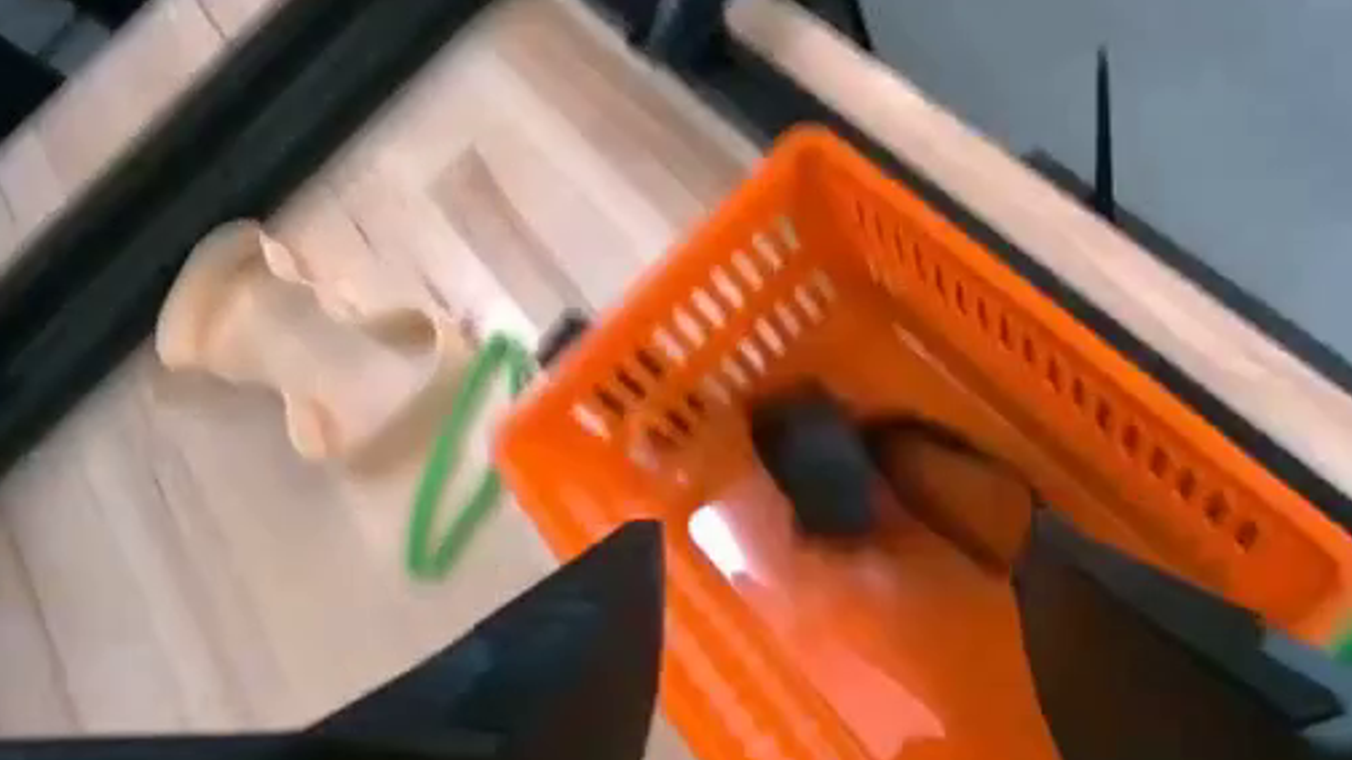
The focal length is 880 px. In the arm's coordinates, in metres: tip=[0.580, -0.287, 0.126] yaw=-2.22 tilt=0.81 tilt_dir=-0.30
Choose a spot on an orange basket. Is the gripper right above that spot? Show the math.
Orange basket: at (967, 458)
Going straight down, the gripper lands at: (976, 655)
Gap right in the picture ≈ 0.003 m
Gap up in the picture ≈ 0.047 m
Picture right, in the arm's axes = (cos(yaw), sin(yaw)) = (cos(-2.22), sin(-2.22)) = (-0.605, -0.797)
Picture up, in the arm's axes = (-sin(yaw), cos(yaw)) = (0.797, -0.605)
Move = gap right × picture right + gap up × picture up = 0.003 × (-0.605, -0.797) + 0.047 × (0.797, -0.605) = (0.036, -0.031) m
Target = tip + move = (0.580, -0.287) + (0.036, -0.031) = (0.616, -0.318) m
Length of the move = √(0.036² + (-0.031)²) = 0.048 m
Lined up (within 0.02 m)? 0.048 ≥ 0.02, so no
